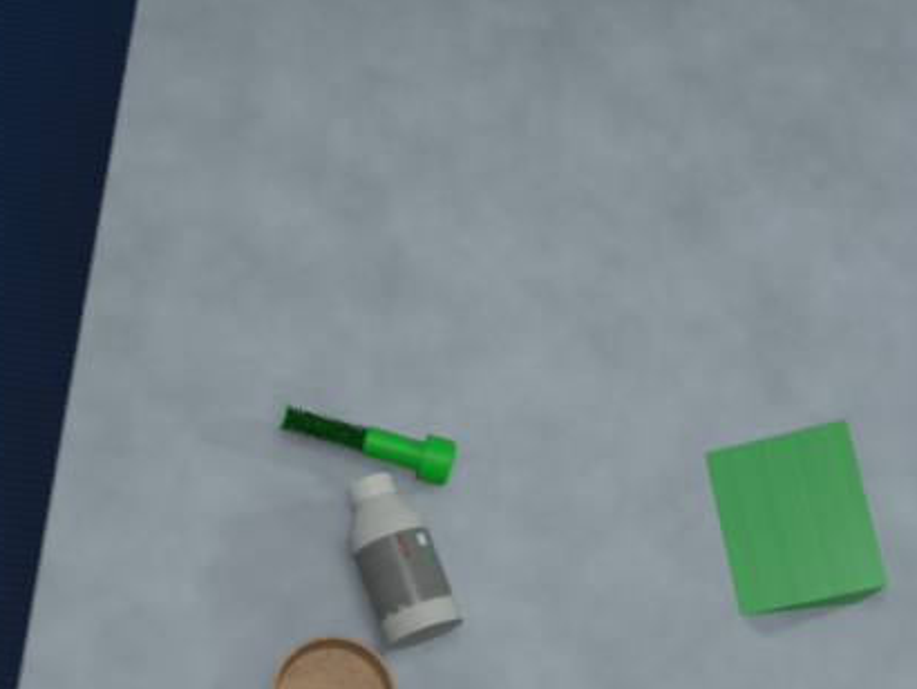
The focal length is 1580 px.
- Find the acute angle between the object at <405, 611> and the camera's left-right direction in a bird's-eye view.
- 69°
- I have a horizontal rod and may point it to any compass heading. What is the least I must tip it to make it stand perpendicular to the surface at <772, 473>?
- 61°
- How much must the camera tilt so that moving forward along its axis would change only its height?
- 26°
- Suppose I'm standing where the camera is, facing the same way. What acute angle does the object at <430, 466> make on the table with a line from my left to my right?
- 13°
